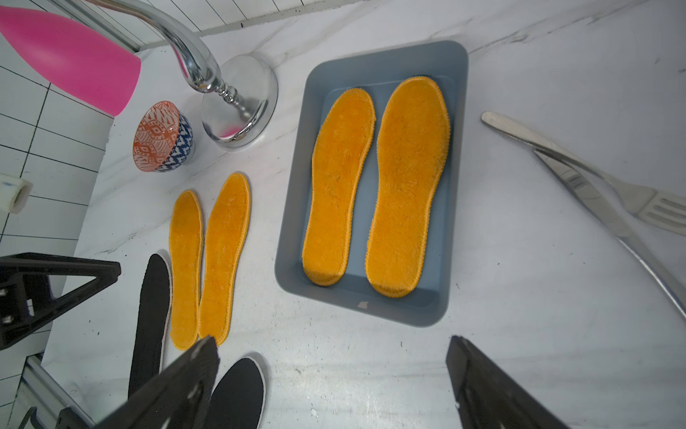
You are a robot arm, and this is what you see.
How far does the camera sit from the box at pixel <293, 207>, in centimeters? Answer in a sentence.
Looking through the camera, the box at pixel <293, 207> is about 30.6 cm away.
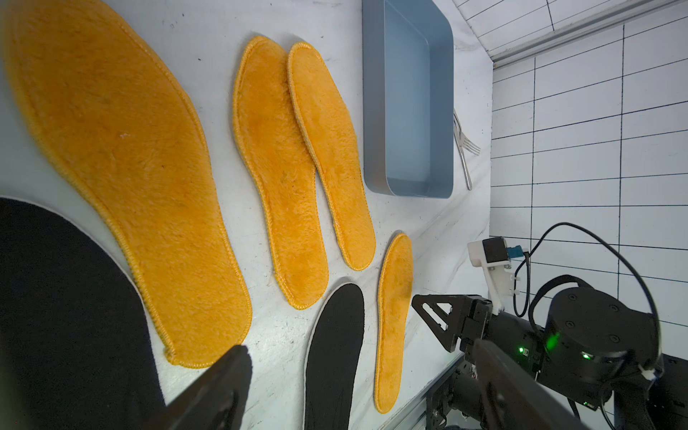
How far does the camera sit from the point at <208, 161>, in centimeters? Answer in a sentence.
Looking through the camera, the point at <208, 161> is about 18.4 cm away.
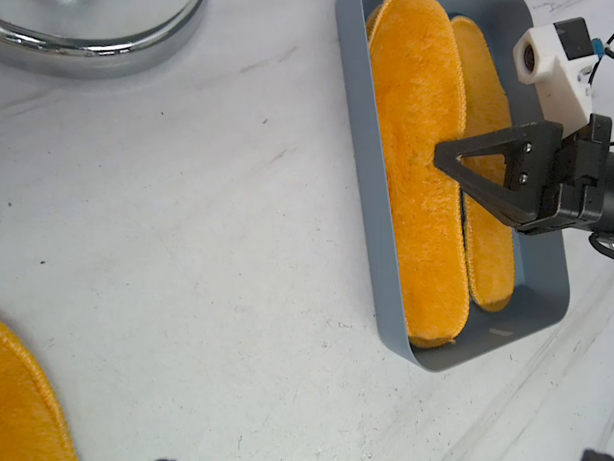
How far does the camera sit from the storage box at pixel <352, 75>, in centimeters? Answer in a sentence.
Looking through the camera, the storage box at pixel <352, 75> is about 28.8 cm away.
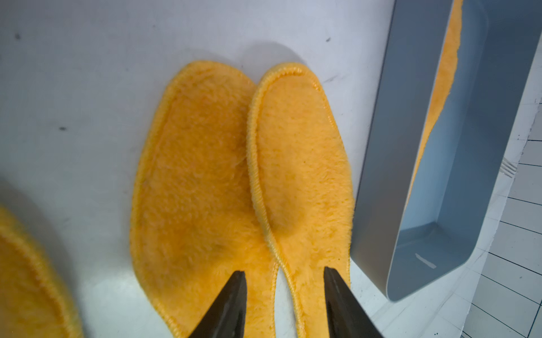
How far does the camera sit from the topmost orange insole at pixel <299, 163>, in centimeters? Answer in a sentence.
Looking through the camera, the topmost orange insole at pixel <299, 163> is about 11.2 cm away.
